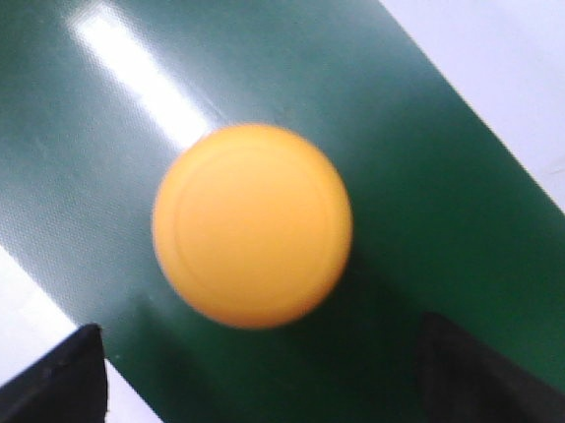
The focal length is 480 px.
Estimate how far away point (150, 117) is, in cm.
16.3
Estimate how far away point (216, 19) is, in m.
0.163
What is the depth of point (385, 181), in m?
0.164
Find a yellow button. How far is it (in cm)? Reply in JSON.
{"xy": [252, 215], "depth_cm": 10.9}
